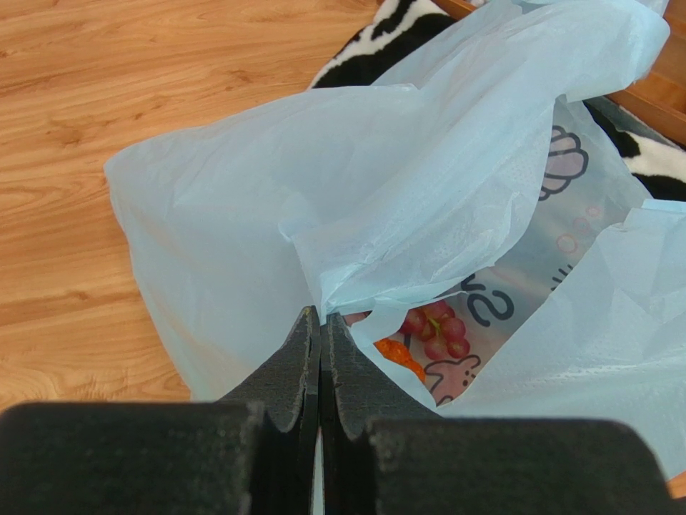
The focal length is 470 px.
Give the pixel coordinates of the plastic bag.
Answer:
[290, 193]

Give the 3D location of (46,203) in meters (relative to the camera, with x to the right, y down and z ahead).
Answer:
(-0.284, -0.052, 0.429)

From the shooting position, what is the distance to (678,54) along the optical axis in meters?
0.460

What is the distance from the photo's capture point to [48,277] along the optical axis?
404 mm

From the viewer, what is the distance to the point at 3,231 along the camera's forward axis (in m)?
0.418

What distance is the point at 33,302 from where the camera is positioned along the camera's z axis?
0.396 metres

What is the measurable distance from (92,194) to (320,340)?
402 mm

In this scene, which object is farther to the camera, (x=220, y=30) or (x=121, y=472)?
(x=220, y=30)

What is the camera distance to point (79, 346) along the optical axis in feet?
1.261

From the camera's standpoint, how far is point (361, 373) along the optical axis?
0.094m

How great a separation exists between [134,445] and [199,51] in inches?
21.06

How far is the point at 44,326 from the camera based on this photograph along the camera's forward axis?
15.33 inches

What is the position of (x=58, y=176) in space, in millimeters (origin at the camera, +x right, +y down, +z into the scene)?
(-277, -79, 438)

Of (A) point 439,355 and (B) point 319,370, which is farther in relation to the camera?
(A) point 439,355

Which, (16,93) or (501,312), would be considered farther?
(16,93)

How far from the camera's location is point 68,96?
47.0cm

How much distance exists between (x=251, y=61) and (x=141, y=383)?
33.9 cm

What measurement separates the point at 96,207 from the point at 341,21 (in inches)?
12.75
